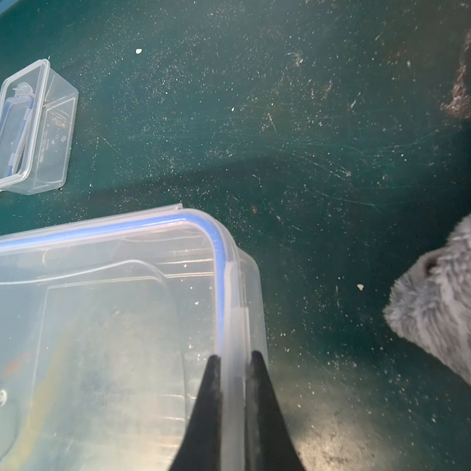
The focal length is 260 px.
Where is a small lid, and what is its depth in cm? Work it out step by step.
Pixel: (7, 164)
Endpoints: (0, 188), (31, 64)
Span in the image = √((31 − 0)² + (188 − 64)²) = 128 px
Actual span ≈ 14.1 cm
Distance from the camera = focal length × actual span ÷ span in the image = 260 × 14.1 ÷ 128 = 28.6 cm
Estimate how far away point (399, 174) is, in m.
0.159
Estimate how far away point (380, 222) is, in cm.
15.9
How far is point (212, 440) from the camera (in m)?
0.061
